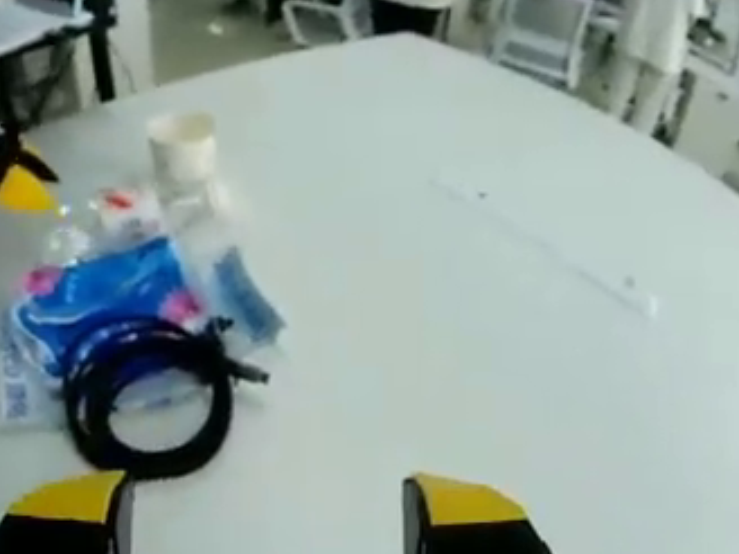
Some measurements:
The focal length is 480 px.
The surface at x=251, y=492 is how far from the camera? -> Depth: 25.3 cm.
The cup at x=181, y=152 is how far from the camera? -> Depth: 37.8 cm.
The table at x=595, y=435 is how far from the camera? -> Depth: 32.3 cm.
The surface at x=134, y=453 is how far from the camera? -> Depth: 24.2 cm.
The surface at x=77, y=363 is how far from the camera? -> Depth: 26.1 cm.
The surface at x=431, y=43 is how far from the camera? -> Depth: 105.7 cm.
